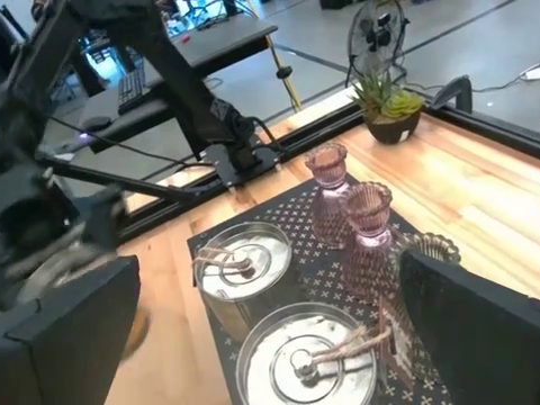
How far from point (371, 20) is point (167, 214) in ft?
8.50

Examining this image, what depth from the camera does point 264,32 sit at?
3.842ft

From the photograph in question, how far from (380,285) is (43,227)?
31.5cm

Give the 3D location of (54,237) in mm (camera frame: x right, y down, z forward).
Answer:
(-214, 35, 344)

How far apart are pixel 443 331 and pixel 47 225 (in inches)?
14.17

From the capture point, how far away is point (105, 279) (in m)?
0.08

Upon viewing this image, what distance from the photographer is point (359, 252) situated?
0.997 feet

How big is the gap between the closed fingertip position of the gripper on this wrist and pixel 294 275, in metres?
0.16

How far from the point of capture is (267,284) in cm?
25.1

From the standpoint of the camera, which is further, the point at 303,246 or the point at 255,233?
the point at 303,246

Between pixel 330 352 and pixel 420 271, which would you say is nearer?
pixel 420 271

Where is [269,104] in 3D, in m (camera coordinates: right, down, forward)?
(-0.013, -0.876, 3.259)

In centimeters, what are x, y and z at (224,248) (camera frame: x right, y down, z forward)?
(-3.7, 3.6, 28.8)

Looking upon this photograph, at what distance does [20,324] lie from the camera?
60 millimetres

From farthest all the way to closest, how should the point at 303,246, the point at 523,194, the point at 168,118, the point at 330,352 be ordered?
the point at 168,118
the point at 523,194
the point at 303,246
the point at 330,352

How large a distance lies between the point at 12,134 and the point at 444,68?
3012 millimetres

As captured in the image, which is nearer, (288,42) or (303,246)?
(303,246)

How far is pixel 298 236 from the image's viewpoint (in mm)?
403

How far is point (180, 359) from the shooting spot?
19.20 inches

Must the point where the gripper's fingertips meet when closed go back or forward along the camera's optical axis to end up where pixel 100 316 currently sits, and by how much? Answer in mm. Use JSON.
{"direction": "back", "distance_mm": 32}

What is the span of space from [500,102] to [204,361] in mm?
2389

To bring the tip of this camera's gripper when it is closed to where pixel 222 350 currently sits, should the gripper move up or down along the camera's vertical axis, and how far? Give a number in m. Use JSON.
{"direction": "down", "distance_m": 0.112}

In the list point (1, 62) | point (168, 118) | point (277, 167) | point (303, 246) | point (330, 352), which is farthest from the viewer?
point (1, 62)

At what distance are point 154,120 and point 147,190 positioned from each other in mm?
596

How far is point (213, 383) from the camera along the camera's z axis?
447 millimetres

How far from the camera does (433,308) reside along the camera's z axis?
0.311 feet

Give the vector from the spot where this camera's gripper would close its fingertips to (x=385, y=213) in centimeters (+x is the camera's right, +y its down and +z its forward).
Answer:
(8.4, -1.1, 16.8)
